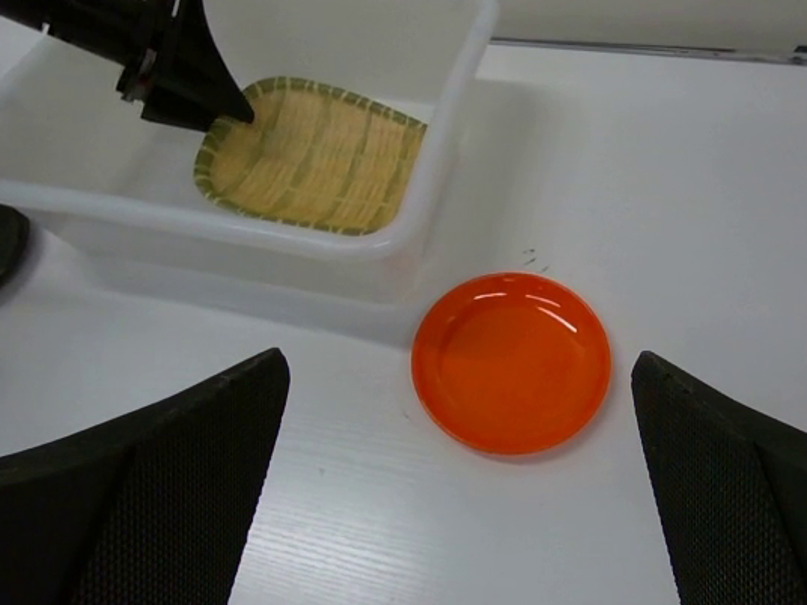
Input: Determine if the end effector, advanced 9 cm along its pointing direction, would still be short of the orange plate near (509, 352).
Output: Yes
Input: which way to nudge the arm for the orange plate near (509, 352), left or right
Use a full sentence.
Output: For alignment with the orange plate near (509, 352), the direction of travel is right.
